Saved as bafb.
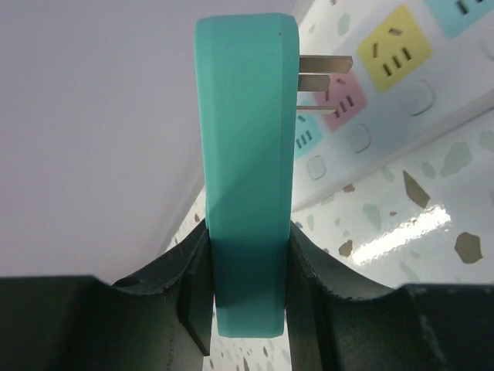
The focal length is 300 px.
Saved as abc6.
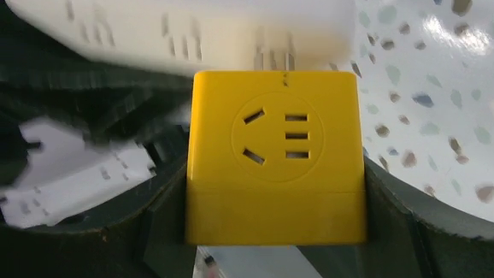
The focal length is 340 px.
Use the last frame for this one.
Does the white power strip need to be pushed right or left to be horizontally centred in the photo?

right

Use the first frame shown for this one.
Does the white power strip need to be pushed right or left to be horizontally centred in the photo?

left

